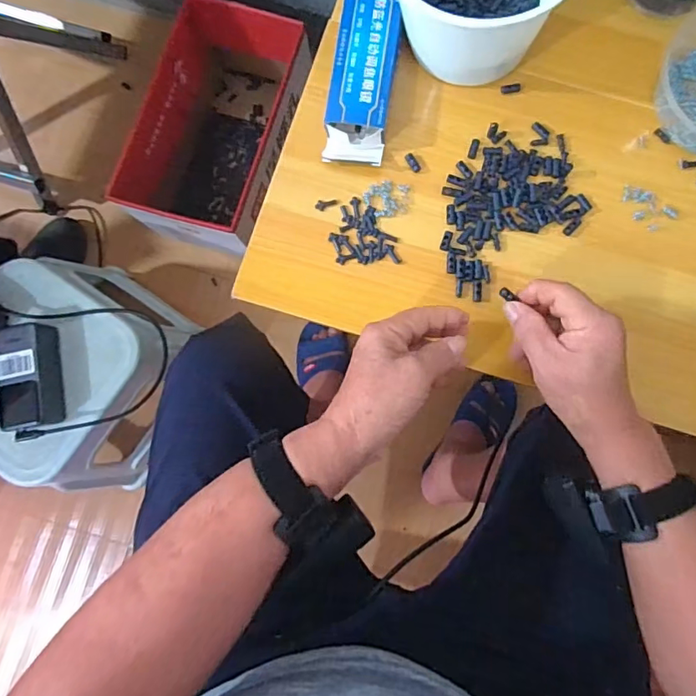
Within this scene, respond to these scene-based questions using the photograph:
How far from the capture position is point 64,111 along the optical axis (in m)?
1.061

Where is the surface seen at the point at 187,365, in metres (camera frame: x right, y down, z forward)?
(-0.151, 0.012, 0.512)

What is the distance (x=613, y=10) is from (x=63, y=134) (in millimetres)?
1035

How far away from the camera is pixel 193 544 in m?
0.314

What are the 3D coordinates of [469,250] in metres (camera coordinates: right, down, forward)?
(0.115, -0.094, 0.459)

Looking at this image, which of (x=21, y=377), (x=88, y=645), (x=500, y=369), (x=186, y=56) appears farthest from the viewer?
(x=186, y=56)

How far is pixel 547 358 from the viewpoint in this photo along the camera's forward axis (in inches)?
14.72

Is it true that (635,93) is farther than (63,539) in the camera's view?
No

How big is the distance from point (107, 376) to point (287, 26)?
2.167 feet

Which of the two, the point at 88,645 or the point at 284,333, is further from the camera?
the point at 284,333

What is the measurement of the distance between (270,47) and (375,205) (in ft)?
2.013

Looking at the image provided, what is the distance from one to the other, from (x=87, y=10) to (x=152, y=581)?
1.221 m

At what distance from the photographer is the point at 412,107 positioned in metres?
0.472

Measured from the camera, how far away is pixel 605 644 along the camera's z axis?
43.8 centimetres

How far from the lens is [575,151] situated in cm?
45.4

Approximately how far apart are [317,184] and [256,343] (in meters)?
0.179

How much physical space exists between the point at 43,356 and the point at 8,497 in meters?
0.434

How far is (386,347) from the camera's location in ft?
1.169

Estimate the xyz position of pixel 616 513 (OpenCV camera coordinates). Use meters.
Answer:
(0.190, 0.113, 0.357)

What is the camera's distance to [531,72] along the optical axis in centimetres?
46.5

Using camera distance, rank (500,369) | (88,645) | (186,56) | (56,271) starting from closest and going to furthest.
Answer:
(88,645) → (500,369) → (56,271) → (186,56)

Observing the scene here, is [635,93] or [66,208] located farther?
[66,208]

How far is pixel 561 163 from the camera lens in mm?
449
